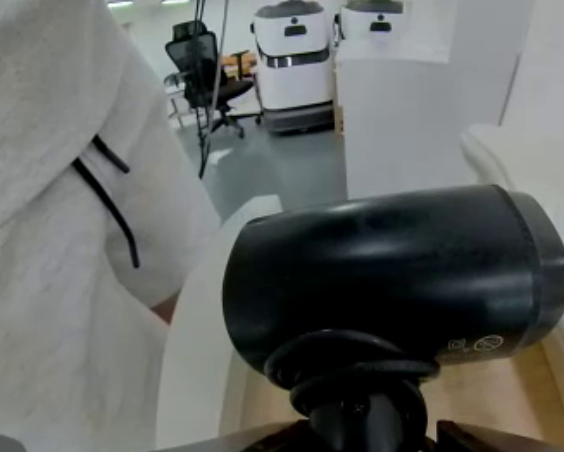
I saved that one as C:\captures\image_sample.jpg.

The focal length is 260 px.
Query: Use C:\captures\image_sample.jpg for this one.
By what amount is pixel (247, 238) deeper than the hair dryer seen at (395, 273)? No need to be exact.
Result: 3 centimetres
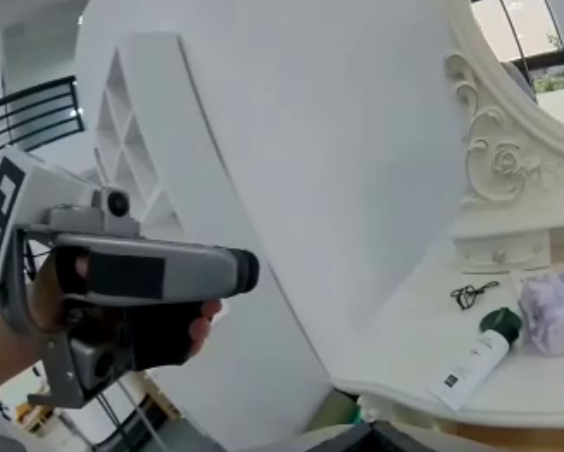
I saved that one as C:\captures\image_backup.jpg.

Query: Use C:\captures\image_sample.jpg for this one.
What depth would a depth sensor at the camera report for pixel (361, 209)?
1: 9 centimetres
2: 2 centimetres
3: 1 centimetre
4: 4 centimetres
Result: 1
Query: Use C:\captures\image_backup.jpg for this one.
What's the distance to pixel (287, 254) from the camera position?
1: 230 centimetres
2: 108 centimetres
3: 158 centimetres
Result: 2
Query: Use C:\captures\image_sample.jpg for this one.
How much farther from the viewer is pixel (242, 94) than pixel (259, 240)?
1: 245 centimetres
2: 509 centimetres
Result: 1
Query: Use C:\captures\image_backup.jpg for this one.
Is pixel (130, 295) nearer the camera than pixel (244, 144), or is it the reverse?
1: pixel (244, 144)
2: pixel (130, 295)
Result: 2
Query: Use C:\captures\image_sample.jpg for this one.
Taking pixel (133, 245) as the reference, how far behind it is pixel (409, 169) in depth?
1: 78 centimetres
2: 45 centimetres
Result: 1
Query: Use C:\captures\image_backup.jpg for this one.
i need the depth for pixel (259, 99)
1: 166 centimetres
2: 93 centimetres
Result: 2
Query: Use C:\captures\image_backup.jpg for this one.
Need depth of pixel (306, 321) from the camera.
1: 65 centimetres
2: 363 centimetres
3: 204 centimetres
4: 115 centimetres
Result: 4
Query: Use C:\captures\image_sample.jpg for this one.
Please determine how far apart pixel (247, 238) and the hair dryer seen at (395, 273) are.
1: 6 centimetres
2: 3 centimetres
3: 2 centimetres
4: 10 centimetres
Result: 1
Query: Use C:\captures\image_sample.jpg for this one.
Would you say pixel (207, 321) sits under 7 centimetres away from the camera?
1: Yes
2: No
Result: 2
